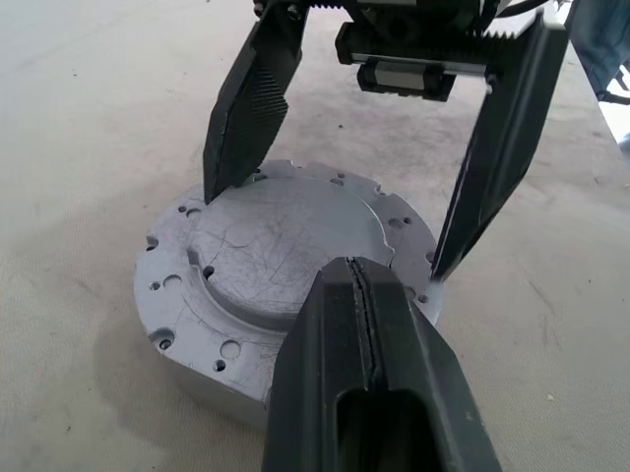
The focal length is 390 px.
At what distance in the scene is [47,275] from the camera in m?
0.141

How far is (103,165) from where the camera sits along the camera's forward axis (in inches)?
7.23

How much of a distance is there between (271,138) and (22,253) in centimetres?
10.5

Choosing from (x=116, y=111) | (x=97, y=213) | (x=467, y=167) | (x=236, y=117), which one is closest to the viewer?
(x=467, y=167)

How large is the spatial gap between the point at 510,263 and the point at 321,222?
8.7cm

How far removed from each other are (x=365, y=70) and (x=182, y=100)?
0.133 meters

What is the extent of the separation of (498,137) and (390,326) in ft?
0.211

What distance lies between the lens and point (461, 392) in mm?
59

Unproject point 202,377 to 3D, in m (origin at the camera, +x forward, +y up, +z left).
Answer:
(0.094, -0.033, 0.027)

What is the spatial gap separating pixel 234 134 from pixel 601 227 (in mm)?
170

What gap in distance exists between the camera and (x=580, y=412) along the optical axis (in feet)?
0.396

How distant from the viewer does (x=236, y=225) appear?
0.399ft

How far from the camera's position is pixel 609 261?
0.164m

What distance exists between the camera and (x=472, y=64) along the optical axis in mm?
117

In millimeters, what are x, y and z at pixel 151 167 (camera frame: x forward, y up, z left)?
(186, 35, 79)

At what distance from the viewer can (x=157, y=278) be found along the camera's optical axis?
0.359 ft

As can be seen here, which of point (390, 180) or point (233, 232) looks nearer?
point (233, 232)

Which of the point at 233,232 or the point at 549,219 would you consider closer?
the point at 233,232

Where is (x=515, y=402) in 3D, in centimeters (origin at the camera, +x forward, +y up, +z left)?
(12.1, -5.2, -6.3)

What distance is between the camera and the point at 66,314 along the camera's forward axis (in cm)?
13.2

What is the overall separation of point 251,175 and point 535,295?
11.8cm

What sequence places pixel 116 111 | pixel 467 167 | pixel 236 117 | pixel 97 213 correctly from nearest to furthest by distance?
pixel 467 167 < pixel 236 117 < pixel 97 213 < pixel 116 111

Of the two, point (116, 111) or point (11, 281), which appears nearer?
point (11, 281)
